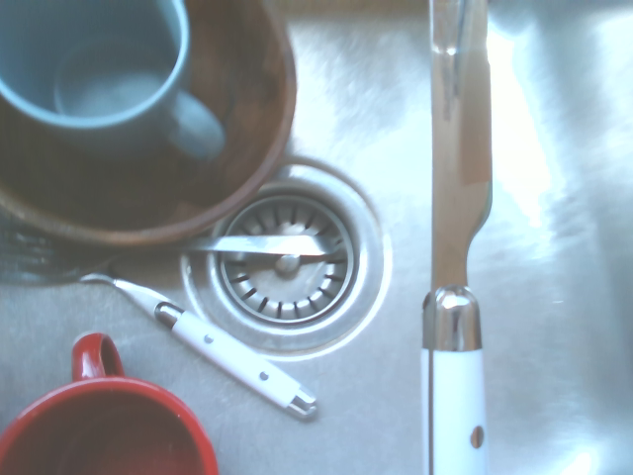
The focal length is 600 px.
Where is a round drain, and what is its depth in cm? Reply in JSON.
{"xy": [287, 289], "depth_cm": 35.2}
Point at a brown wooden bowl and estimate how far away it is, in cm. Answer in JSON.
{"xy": [163, 198], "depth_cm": 33.0}
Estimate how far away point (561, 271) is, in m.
0.35
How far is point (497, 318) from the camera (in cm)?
34.6
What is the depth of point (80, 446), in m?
0.29
